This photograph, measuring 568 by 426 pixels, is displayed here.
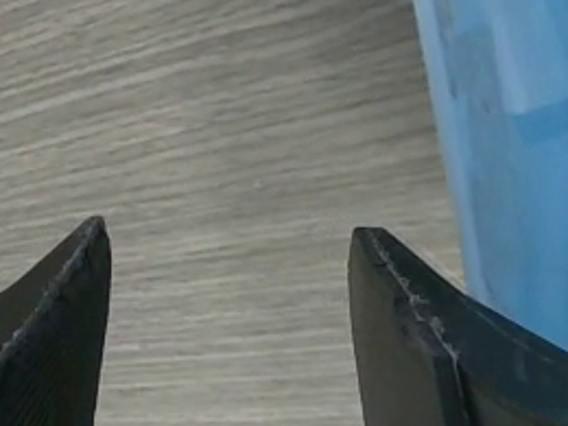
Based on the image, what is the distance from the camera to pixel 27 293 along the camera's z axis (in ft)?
0.362

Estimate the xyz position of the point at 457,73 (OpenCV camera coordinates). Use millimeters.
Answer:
(22, -18, 107)

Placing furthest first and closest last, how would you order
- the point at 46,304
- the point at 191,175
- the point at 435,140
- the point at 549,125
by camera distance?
the point at 191,175 > the point at 435,140 > the point at 549,125 > the point at 46,304

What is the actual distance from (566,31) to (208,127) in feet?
0.291

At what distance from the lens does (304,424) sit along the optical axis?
223 millimetres

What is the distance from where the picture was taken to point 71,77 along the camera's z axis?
0.724 feet

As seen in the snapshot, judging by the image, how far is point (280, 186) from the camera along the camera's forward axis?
20.3 centimetres

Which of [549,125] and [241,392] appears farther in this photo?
[241,392]

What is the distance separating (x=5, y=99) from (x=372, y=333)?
14.8cm

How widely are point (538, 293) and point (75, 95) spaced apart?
13.6 cm

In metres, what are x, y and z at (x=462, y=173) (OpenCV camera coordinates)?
(0.022, -0.005, 0.109)

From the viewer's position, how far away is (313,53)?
7.39 inches

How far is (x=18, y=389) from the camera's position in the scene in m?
0.087

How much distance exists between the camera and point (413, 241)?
19.2cm

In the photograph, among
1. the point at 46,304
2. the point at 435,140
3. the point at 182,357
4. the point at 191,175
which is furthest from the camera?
the point at 182,357

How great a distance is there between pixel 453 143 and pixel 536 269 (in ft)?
0.112

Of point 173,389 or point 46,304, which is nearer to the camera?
point 46,304

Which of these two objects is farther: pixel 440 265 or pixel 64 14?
pixel 64 14

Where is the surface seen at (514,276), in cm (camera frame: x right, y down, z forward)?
(3.2, 0.9, 12.3)

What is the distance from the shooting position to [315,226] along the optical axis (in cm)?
20.2

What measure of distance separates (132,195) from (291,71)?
59mm

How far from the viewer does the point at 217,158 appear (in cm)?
20.8

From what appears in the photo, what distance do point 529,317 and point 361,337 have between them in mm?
26
